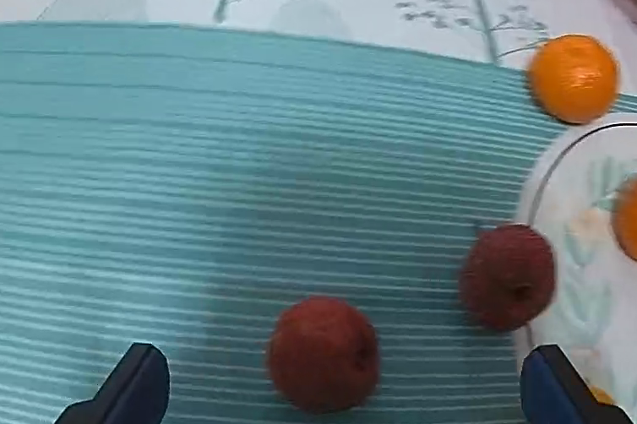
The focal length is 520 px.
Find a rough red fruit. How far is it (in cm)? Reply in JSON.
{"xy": [324, 345], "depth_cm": 13.4}
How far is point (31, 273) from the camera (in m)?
0.155
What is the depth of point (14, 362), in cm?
14.2
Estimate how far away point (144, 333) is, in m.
0.155
